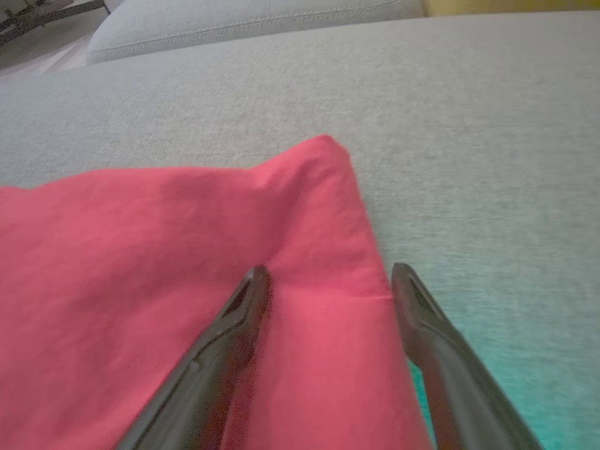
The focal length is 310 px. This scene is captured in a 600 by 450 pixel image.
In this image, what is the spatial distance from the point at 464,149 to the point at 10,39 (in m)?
3.023

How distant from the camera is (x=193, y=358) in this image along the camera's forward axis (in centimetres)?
7.0

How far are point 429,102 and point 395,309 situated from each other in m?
0.128

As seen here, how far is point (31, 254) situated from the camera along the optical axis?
0.095m

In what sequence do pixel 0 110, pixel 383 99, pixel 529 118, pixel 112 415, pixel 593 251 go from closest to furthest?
pixel 112 415 → pixel 593 251 → pixel 529 118 → pixel 383 99 → pixel 0 110

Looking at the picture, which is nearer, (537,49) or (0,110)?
(537,49)

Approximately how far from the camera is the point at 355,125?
165 mm

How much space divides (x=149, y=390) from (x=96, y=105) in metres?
0.238

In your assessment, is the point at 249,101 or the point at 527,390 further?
the point at 249,101

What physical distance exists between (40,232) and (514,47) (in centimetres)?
27.4

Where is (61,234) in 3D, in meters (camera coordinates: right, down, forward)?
(-0.070, 0.003, 0.095)

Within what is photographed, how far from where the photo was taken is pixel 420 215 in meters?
0.122

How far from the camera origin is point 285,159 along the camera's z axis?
0.112 meters

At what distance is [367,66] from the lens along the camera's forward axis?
207 mm

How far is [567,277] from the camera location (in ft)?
0.317

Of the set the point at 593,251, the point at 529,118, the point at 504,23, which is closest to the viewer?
the point at 593,251

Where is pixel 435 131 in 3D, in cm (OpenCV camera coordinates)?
(6.7, -4.6, 15.1)

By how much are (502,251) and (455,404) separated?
71mm

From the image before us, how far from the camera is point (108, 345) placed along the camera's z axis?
0.083 m

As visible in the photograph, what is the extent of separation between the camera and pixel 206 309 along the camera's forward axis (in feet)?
0.298

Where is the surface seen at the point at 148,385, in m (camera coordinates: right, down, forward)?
(-0.039, 0.041, 0.079)

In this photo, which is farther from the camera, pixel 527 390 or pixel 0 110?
pixel 0 110

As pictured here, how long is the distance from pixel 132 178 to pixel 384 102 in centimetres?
13.4
